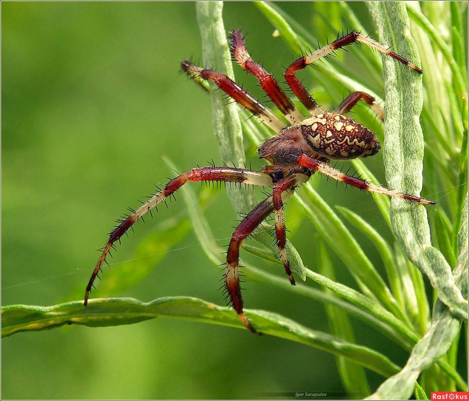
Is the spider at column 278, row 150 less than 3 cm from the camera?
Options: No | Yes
No
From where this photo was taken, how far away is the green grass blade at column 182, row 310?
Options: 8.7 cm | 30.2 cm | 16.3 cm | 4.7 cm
4.7 cm
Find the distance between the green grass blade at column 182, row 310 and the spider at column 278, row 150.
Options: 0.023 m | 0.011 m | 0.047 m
0.023 m
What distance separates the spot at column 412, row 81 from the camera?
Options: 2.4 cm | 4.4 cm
4.4 cm
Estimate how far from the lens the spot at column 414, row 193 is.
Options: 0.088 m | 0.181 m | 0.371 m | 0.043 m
0.043 m
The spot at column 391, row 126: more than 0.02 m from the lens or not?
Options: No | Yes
Yes
